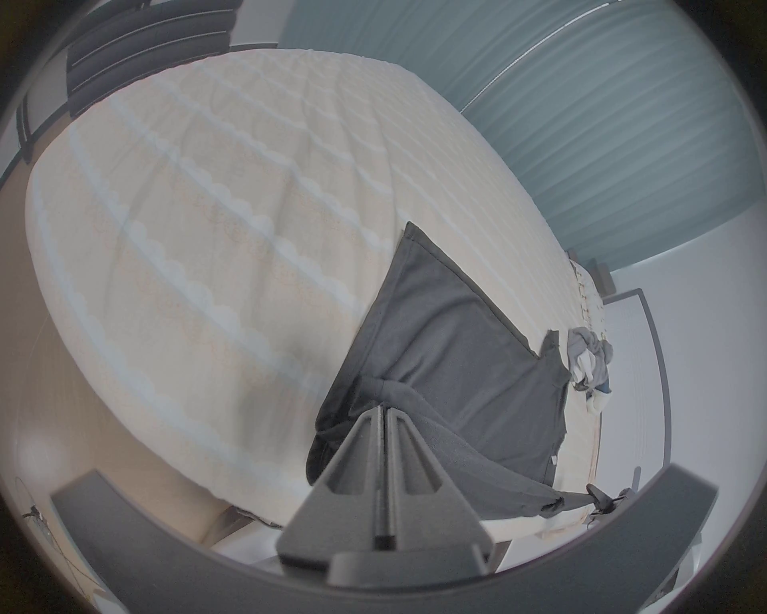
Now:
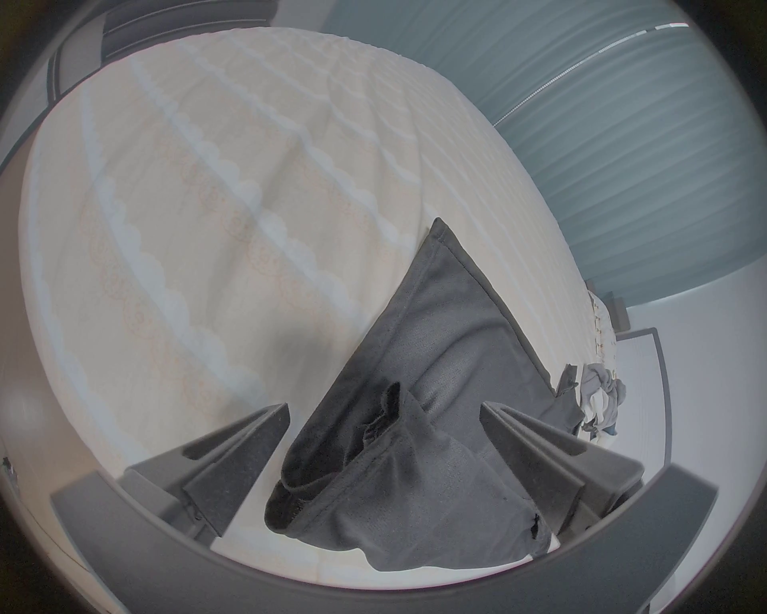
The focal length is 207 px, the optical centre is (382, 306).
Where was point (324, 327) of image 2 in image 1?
[334, 317]
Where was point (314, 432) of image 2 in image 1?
[338, 391]
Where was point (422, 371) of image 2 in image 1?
[409, 341]
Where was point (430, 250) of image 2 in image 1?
[405, 248]
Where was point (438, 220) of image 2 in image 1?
[409, 223]
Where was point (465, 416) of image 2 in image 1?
[449, 376]
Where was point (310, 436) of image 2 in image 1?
[335, 394]
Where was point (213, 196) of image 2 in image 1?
[236, 231]
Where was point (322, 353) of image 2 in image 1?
[336, 335]
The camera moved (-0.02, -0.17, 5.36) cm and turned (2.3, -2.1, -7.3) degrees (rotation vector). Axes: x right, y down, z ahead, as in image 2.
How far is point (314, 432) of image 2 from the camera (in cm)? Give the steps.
In image 1: (338, 391)
Lens distortion: too large to triangulate
Depth ≈ 10.5 cm
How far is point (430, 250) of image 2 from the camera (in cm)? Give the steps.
In image 1: (405, 248)
Lens distortion: small
Corrected for the turn = (405, 248) rotated by (-2.3, 2.1, 7.3) degrees = (419, 260)
Parallax in x = 419 − 430 = -11 px
Pixels from centre = 419 − 382 = 37 px
Depth = (focal length × move right − pixels from centre × move ahead) ÷ parallax = (207 × (-0.02) − 37 × 5.36) ÷ (-11) = (-4.14 − 198.32) ÷ (-11) = -202.46 ÷ (-11) = 18.4 cm
